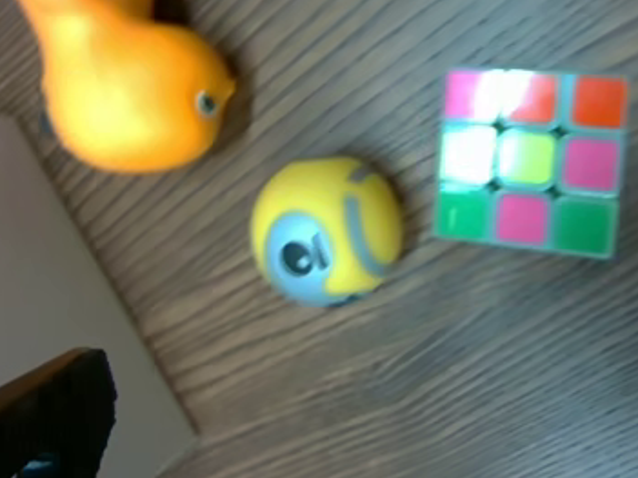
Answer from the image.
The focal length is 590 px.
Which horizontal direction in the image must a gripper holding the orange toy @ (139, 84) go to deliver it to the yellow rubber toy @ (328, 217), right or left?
right
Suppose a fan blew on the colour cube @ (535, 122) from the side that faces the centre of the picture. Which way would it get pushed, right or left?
right
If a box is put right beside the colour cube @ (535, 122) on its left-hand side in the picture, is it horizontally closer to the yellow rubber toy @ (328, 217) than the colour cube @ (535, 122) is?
yes
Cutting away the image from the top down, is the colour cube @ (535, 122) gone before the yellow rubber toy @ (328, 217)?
yes
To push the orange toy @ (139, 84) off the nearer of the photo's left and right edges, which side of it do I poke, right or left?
right
